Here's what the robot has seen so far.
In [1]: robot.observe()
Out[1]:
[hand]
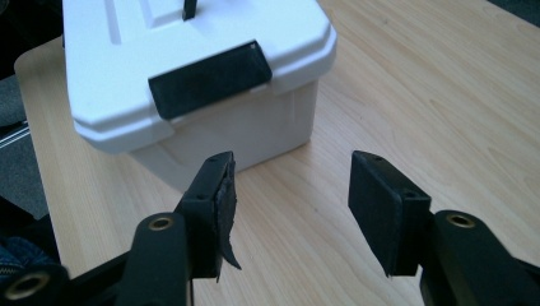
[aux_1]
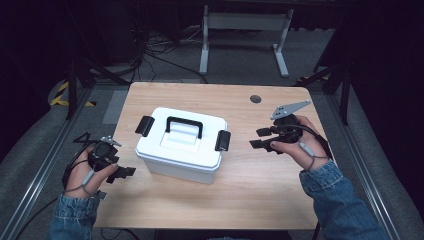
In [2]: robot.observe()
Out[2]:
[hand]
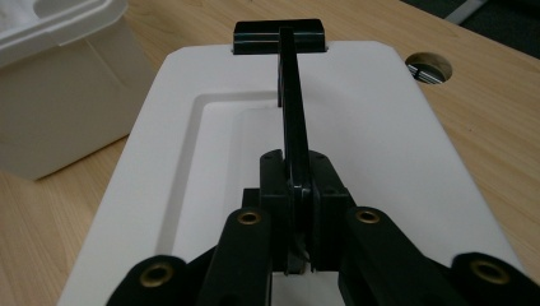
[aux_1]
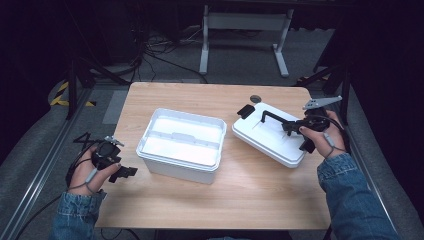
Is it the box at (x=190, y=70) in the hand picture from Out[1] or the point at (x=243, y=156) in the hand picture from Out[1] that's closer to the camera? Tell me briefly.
Looks like the box at (x=190, y=70) in the hand picture from Out[1].

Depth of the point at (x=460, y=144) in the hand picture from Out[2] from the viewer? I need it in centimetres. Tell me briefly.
Looks like 25.4 cm.

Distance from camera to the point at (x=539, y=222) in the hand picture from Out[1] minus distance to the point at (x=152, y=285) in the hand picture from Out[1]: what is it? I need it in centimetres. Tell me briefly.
The point at (x=539, y=222) in the hand picture from Out[1] sits 19.0 cm further back.

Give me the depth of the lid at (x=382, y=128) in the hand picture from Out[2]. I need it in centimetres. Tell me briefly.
Depth: 16.9 cm.

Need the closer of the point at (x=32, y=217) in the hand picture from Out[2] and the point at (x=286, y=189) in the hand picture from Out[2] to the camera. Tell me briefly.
That's the point at (x=286, y=189) in the hand picture from Out[2].

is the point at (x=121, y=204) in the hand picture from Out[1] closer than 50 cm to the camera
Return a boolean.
true

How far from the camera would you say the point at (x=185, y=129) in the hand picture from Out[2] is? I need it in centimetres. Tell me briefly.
It's about 16.8 cm away.

